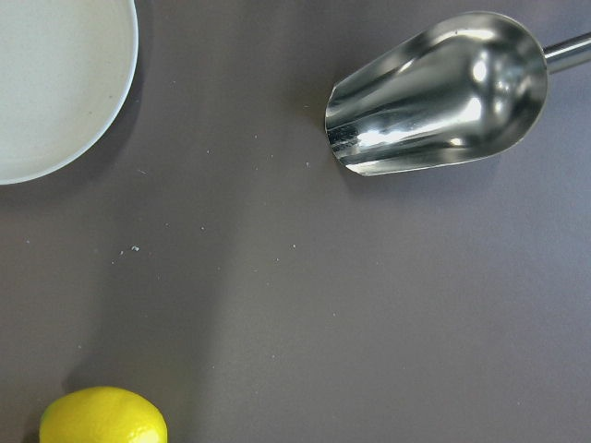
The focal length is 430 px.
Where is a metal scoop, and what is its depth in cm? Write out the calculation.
Position in the image: (434, 93)
Endpoints: (435, 25), (486, 157)
Apparent size = √((486 − 435)² + (157 − 25)²) = 142 px
True size ≈ 9.6 cm
Depth = focal length × true size ÷ apparent size = 430 × 9.6 ÷ 142 = 29.1 cm
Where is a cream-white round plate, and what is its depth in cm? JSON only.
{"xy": [56, 83], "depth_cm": 31.2}
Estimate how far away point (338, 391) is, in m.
0.33
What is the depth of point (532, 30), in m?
0.33
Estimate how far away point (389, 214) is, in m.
0.33
